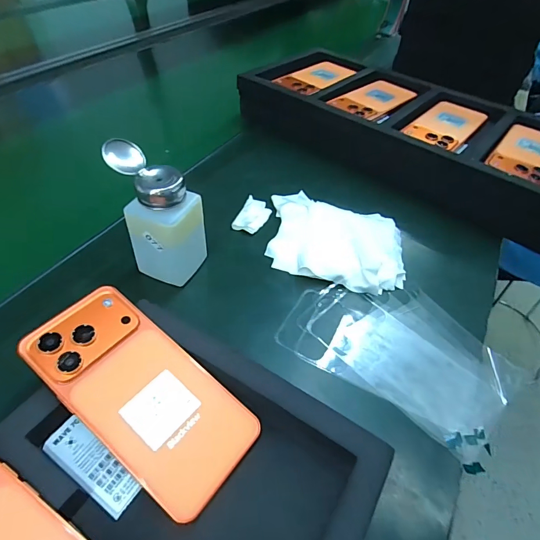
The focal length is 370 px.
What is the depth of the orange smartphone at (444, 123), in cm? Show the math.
Opposite edges: (401, 131), (487, 116)
Physical size across the line of sight: about 12.5 cm
Apparent size = sqrt((487 - 401)^2 + (131 - 116)^2) = 87 px
Depth = focal length * physical size / apparent size = 370 * 12.5 / 87 = 53.2 cm
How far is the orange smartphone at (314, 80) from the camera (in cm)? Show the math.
Opposite edges: (272, 81), (356, 72)
Physical size across the line of sight: about 14.0 cm
Apparent size = sqrt((356 - 272)^2 + (81 - 72)^2) = 84 px
Depth = focal length * physical size / apparent size = 370 * 14.0 / 84 = 61.7 cm
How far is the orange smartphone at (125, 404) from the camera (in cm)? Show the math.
Opposite edges: (54, 316), (222, 484)
Physical size across the line of sight: about 16.1 cm
Apparent size = sqrt((222 - 54)^2 + (484 - 316)^2) = 238 px
Depth = focal length * physical size / apparent size = 370 * 16.1 / 238 = 25.0 cm
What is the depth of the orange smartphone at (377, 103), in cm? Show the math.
Opposite edges: (327, 104), (416, 93)
Physical size across the line of sight: about 13.9 cm
Apparent size = sqrt((416 - 327)^2 + (104 - 93)^2) = 90 px
Depth = focal length * physical size / apparent size = 370 * 13.9 / 90 = 57.1 cm
